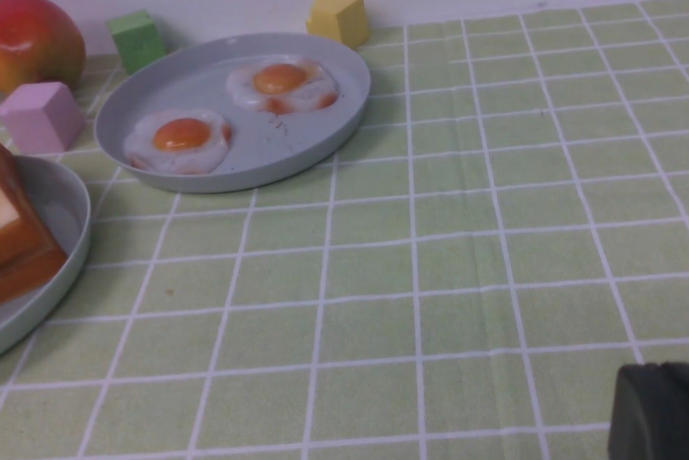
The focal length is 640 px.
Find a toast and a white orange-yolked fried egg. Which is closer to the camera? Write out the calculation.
Toast: pixel (4, 256), depth ≈ 31.4 cm
White orange-yolked fried egg: pixel (282, 85), depth ≈ 46.9 cm
Comparison: 31.4 < 46.9
Closer to the camera: toast
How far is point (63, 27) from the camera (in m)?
0.47
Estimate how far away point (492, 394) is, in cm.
27.3
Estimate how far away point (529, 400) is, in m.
0.27
